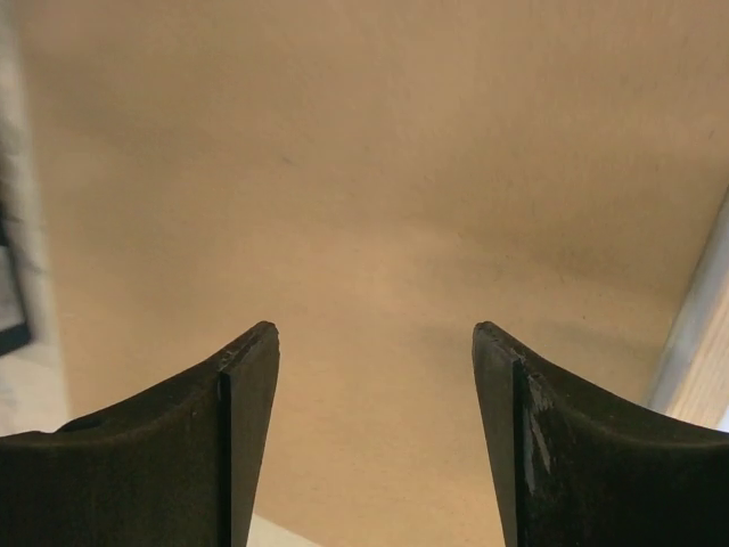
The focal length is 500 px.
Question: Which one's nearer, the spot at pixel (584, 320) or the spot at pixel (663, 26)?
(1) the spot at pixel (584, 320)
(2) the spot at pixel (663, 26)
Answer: 2

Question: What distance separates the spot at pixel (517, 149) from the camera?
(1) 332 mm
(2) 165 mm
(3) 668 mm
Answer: 2

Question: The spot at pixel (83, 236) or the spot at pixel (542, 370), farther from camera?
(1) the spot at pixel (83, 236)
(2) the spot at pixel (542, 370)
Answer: 1

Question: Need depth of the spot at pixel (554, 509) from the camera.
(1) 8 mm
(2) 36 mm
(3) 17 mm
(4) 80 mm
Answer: 4

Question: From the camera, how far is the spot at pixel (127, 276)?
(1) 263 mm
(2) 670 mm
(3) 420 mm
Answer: 1

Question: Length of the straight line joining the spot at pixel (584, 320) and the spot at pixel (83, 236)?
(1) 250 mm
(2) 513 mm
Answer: 1

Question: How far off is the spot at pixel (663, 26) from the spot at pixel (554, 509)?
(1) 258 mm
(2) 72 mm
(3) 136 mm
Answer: 3

